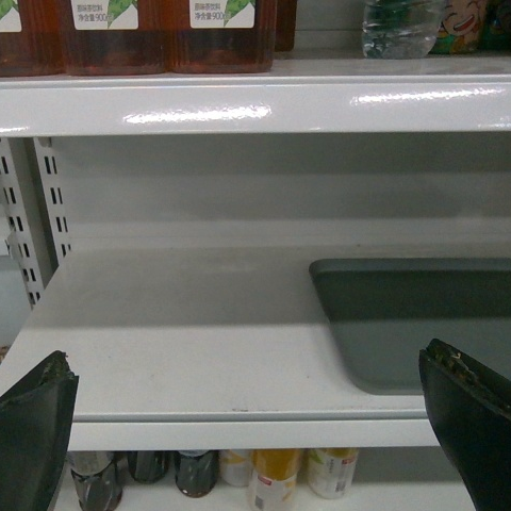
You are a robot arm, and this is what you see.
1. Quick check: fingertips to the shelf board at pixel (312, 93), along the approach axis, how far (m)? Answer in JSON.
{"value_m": 0.167}
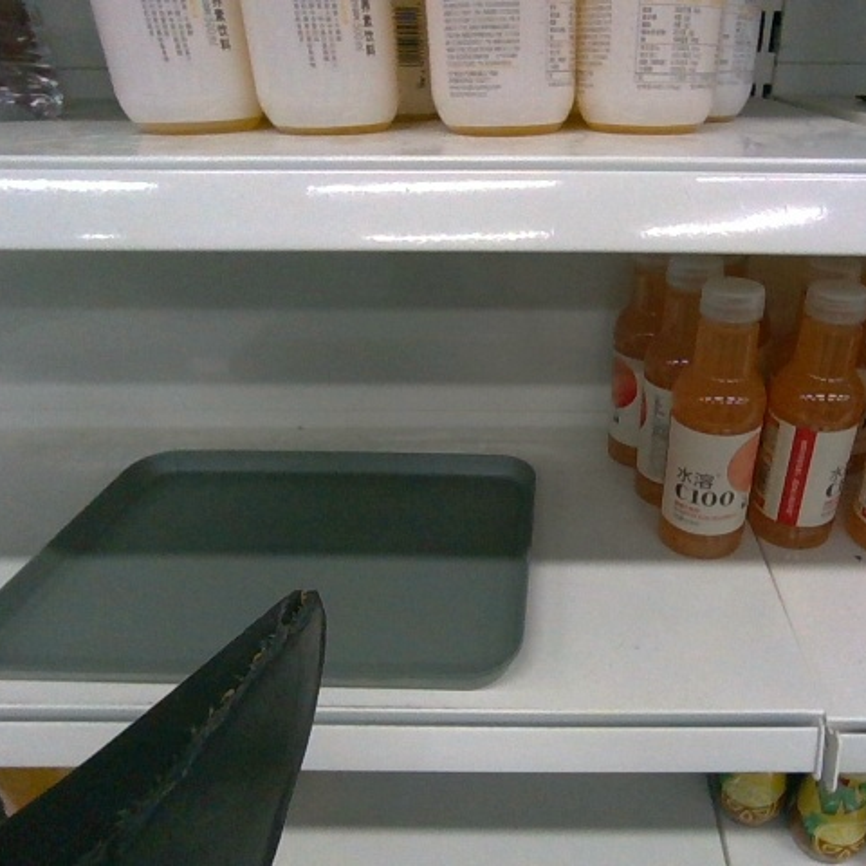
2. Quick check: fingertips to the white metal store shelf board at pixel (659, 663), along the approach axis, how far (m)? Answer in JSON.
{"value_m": 0.236}
